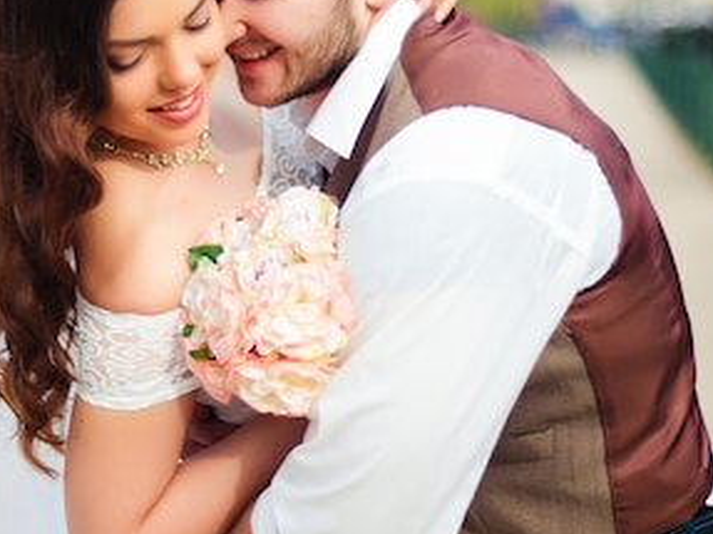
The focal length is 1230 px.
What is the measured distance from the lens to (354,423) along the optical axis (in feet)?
4.66

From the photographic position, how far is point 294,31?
1802 millimetres

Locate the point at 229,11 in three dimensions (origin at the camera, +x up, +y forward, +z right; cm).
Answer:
(38, 181, -19)

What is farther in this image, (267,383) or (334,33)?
(334,33)

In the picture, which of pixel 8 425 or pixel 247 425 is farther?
pixel 8 425

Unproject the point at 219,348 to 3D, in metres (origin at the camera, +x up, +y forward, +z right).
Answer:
(-0.10, 1.53, -0.17)

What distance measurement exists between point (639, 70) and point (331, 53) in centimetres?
2914

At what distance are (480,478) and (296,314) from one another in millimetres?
378

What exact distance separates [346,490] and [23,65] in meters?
0.71

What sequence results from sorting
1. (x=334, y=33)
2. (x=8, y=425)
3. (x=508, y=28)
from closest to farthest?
(x=334, y=33)
(x=8, y=425)
(x=508, y=28)

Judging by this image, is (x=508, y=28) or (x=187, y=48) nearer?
(x=187, y=48)

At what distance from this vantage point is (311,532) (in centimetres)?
149

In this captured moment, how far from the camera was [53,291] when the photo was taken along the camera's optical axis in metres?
1.75

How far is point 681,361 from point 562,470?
0.77 feet

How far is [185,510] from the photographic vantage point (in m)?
1.64

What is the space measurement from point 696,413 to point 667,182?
37.0 feet

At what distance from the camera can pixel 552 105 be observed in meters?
1.54

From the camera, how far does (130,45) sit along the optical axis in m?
1.65

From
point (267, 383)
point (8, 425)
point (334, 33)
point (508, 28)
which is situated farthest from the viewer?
point (508, 28)

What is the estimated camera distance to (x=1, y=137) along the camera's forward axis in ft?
5.51

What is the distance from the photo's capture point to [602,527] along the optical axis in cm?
164

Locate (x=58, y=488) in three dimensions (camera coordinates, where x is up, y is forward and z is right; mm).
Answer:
(-427, 2378, -577)

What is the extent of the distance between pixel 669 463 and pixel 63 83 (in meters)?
0.97
